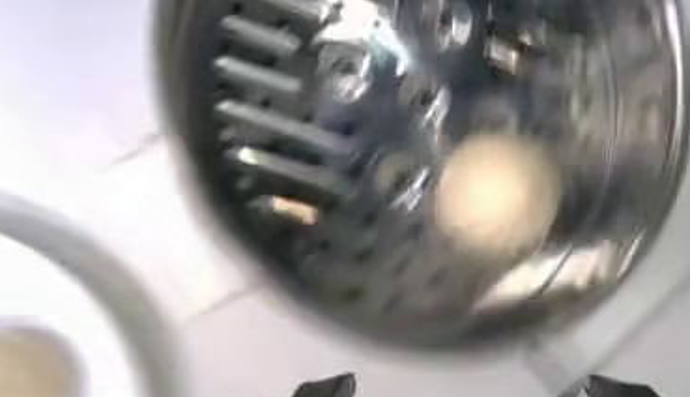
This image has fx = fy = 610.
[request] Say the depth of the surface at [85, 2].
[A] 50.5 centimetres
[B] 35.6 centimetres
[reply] A
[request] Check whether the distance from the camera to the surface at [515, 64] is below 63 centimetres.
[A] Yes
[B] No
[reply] A
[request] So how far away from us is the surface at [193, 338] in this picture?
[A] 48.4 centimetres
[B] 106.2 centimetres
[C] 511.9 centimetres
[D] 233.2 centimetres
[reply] A
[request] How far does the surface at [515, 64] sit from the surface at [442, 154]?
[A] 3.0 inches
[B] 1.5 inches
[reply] A
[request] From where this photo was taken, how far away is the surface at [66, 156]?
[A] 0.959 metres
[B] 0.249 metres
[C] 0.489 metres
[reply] C
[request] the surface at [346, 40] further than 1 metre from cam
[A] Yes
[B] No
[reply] B
